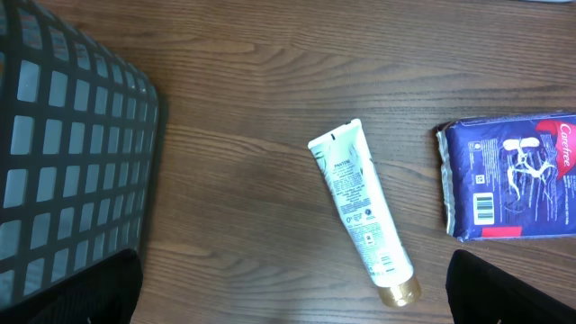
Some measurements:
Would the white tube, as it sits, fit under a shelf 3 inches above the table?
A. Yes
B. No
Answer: A
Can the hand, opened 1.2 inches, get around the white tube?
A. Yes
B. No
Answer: B
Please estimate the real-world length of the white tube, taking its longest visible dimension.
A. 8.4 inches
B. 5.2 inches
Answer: A
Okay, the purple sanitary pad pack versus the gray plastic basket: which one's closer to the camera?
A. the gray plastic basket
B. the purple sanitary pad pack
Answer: A
